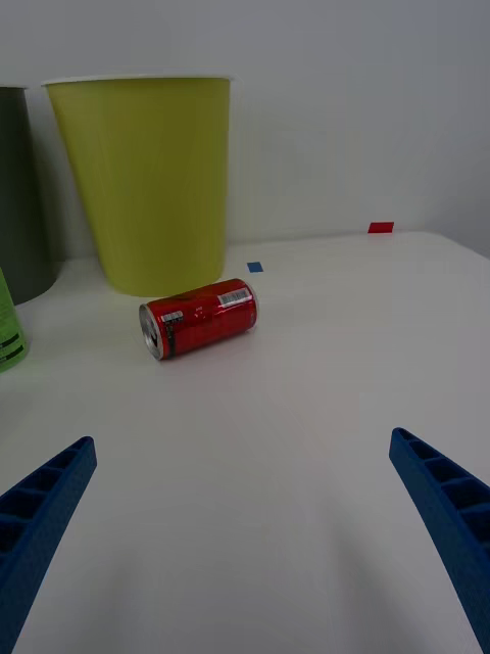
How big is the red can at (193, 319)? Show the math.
Physical span ≈ 11.1 cm
Opposite edges: (144, 334), (257, 300)
Span in the image = √((257 - 144)² + (334 - 300)²) = 118 px
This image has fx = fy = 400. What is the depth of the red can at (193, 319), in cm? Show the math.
Depth = focal length × physical span / span in the image = 400 × 11.1 / 118 = 37.6 cm
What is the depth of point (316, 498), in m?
0.243
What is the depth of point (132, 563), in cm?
21.0
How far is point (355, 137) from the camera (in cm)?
60.0
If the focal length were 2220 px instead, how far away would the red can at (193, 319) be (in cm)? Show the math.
Depth = focal length × physical span / span in the image = 2220 × 11.1 / 118 = 208.8 cm
